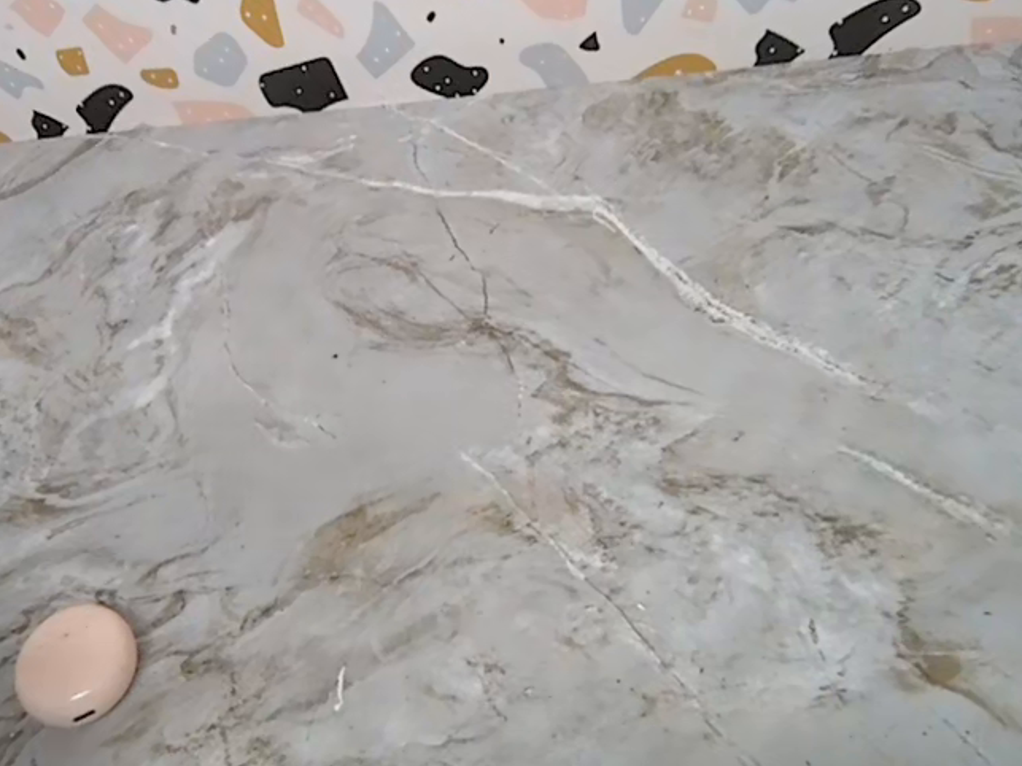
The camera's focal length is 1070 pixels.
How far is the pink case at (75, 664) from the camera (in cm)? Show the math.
True size ~ 5.3 cm
Edges: (14, 695), (136, 634)
Size in pixels = sqrt((136 - 14)**2 + (695 - 634)**2) = 136 px
Distance = focal length * true size / size in pixels = 1070 * 5.3 / 136 = 41.7 cm
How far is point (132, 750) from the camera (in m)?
0.42
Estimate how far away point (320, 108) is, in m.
0.72
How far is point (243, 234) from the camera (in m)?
0.62
